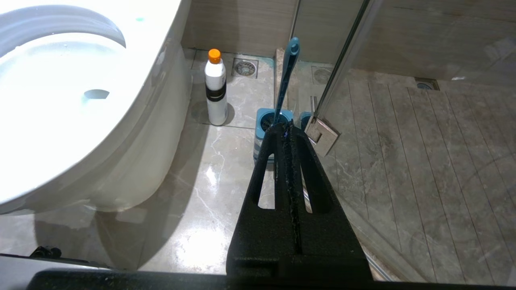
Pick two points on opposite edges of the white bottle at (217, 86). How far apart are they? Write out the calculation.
Actual size ≈ 5.8 cm
Endpoints: (206, 87), (225, 86)
Size in pixels = √((225 − 206)² + (87 − 86)²) = 19 px
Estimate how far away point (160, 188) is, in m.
0.787
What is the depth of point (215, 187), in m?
0.800
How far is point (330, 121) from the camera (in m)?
0.514
